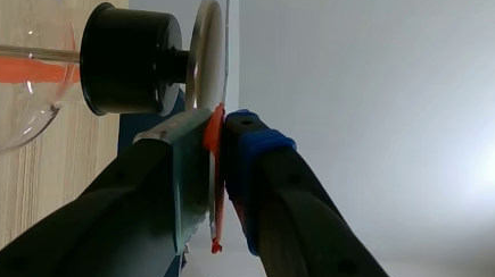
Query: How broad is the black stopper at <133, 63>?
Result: About 3.3 cm.
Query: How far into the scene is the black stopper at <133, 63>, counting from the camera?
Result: About 13.9 cm.
